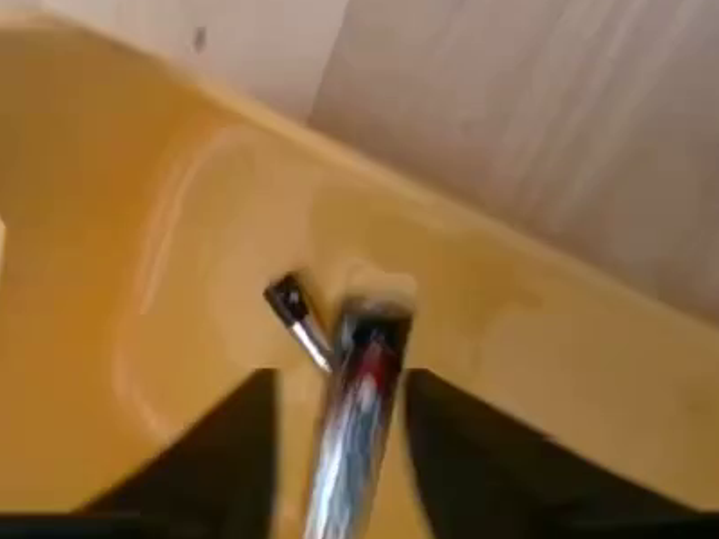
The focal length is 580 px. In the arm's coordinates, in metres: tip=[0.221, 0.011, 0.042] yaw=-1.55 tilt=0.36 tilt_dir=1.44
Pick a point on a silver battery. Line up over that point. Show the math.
Silver battery: pixel (342, 482)
Where the gripper would land: (350, 388)
Gap right in the picture ≈ 0.001 m
Gap up in the picture ≈ -0.017 m
Picture right, in the arm's axes = (cos(yaw), sin(yaw)) = (cos(-1.55), sin(-1.55)) = (0.021, -1.000)
Picture up, in the arm's axes = (-sin(yaw), cos(yaw)) = (1.000, 0.021)
Move = gap right × picture right + gap up × picture up = 0.001 × (0.021, -1.000) + (-0.017) × (1.000, 0.021) = (-0.017, -0.001) m
New position = tip + move = (0.221, 0.011) + (-0.017, -0.001) = (0.204, 0.010) m
Distance to move = √((-0.017)² + (-0.001)²) = 0.017 m
Lined up already (within 0.02 m)? 0.017 < 0.02, so yes
